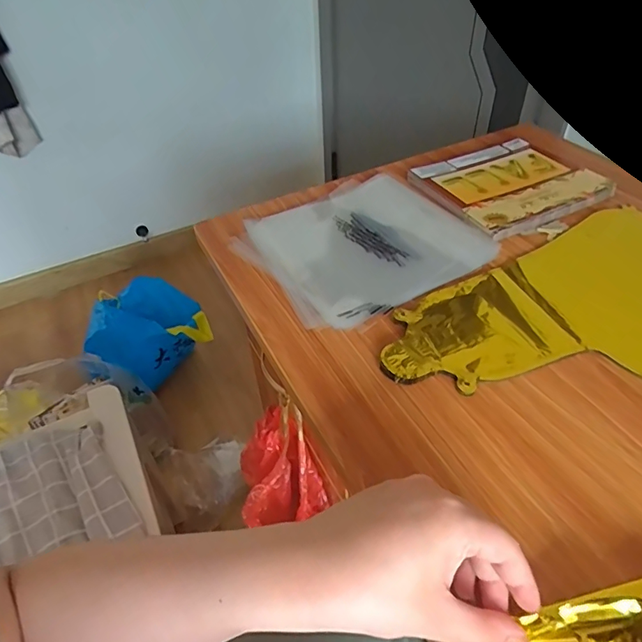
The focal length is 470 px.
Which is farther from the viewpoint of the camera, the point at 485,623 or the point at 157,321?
the point at 157,321

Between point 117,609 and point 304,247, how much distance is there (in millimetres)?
361

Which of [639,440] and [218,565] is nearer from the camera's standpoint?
[218,565]

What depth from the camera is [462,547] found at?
23.8 cm

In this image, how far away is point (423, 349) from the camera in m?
0.41

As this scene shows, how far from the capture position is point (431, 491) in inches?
9.99

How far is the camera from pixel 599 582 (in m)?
0.28

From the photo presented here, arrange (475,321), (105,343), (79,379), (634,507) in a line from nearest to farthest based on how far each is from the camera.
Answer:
(634,507), (475,321), (79,379), (105,343)

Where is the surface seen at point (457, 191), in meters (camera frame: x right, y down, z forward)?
(0.164, -0.156, 0.563)

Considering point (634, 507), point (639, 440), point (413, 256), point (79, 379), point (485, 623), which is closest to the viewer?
point (485, 623)

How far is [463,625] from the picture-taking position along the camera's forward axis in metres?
0.24

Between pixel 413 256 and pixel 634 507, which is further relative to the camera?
pixel 413 256

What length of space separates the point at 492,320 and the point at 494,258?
91 mm

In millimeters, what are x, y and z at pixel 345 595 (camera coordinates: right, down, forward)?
(13, 140, 239)

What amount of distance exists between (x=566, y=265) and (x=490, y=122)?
0.60 m

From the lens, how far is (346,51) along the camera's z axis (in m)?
1.44

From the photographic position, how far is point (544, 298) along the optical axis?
450 mm

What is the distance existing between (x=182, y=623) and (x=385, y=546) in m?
0.13

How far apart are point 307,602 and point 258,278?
32.3cm

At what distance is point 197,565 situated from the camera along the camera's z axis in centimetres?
26.9

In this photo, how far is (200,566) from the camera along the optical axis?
0.880 ft

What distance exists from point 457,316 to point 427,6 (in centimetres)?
125.0

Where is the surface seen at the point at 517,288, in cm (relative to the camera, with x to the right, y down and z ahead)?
(19.0, -3.2, 45.5)
